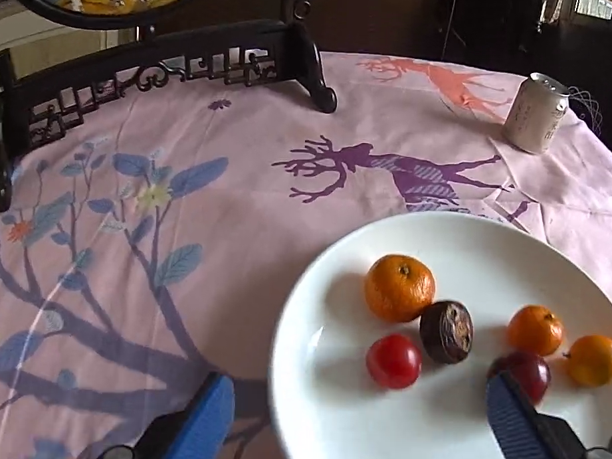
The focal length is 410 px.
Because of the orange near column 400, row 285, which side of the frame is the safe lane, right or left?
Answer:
Left
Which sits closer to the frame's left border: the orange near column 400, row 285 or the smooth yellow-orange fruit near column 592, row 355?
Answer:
The orange
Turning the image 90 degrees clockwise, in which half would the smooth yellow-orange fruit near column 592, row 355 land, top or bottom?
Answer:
Bottom
